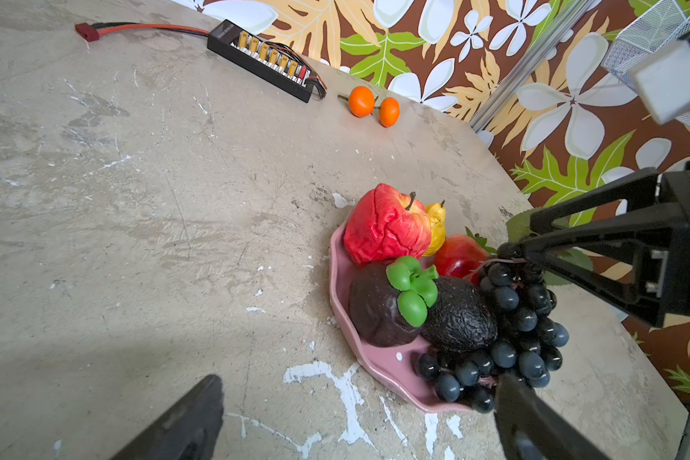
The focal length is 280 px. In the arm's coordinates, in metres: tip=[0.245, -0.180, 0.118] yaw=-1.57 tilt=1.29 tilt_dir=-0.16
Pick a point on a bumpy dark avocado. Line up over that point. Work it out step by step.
Bumpy dark avocado: pixel (460, 322)
Spot straight below the gripper: (268, 449)
Gap right in the picture ≈ 0.119 m
Gap up in the picture ≈ 0.078 m
Picture right, in the arm's axes = (cos(yaw), sin(yaw)) = (cos(-1.57), sin(-1.57)) = (0.001, -1.000)
Picture up, in the arm's axes = (-sin(yaw), cos(yaw)) = (1.000, 0.001)
Move = gap right * picture right + gap up * picture up = 0.119 * (0.001, -1.000) + 0.078 * (1.000, 0.001) = (0.078, -0.119) m
New position = tip + move = (0.245, -0.180) + (0.078, -0.119) = (0.323, -0.299) m
Distance to move = sqrt(0.078^2 + (-0.119)^2) = 0.142 m
Lined up before moving (within 0.02 m)? 0.142 >= 0.02, so no
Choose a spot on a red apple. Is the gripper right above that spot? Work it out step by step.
Red apple: pixel (388, 231)
Spot straight below the gripper: (268, 449)
Gap right in the picture ≈ 0.047 m
Gap up in the picture ≈ 0.128 m
Picture right, in the arm's axes = (cos(yaw), sin(yaw)) = (cos(-1.57), sin(-1.57)) = (0.001, -1.000)
Picture up, in the arm's axes = (-sin(yaw), cos(yaw)) = (1.000, 0.001)
Move = gap right * picture right + gap up * picture up = 0.047 * (0.001, -1.000) + 0.128 * (1.000, 0.001) = (0.128, -0.047) m
New position = tip + move = (0.245, -0.180) + (0.128, -0.047) = (0.373, -0.227) m
Distance to move = sqrt(0.128^2 + (-0.047)^2) = 0.136 m
Lined up (within 0.02 m)? 0.136 >= 0.02, so no
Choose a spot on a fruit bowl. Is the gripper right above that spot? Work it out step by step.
Fruit bowl: pixel (388, 362)
Spot straight below the gripper: (268, 449)
Gap right in the picture ≈ 0.079 m
Gap up in the picture ≈ 0.057 m
Picture right, in the arm's axes = (cos(yaw), sin(yaw)) = (cos(-1.57), sin(-1.57)) = (0.001, -1.000)
Picture up, in the arm's axes = (-sin(yaw), cos(yaw)) = (1.000, 0.001)
Move = gap right * picture right + gap up * picture up = 0.079 * (0.001, -1.000) + 0.057 * (1.000, 0.001) = (0.057, -0.079) m
New position = tip + move = (0.245, -0.180) + (0.057, -0.079) = (0.302, -0.259) m
Distance to move = sqrt(0.057^2 + (-0.079)^2) = 0.097 m
Lined up (within 0.02 m)? 0.097 >= 0.02, so no
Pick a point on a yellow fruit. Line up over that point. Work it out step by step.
Yellow fruit: pixel (438, 215)
Spot straight below the gripper: (268, 449)
Gap right in the picture ≈ 0.108 m
Gap up in the picture ≈ 0.175 m
Picture right, in the arm's axes = (cos(yaw), sin(yaw)) = (cos(-1.57), sin(-1.57)) = (0.001, -1.000)
Picture up, in the arm's axes = (-sin(yaw), cos(yaw)) = (1.000, 0.001)
Move = gap right * picture right + gap up * picture up = 0.108 * (0.001, -1.000) + 0.175 * (1.000, 0.001) = (0.175, -0.108) m
New position = tip + move = (0.245, -0.180) + (0.175, -0.108) = (0.420, -0.288) m
Distance to move = sqrt(0.175^2 + (-0.108)^2) = 0.206 m
Lined up before moving (within 0.02 m)? 0.206 >= 0.02, so no
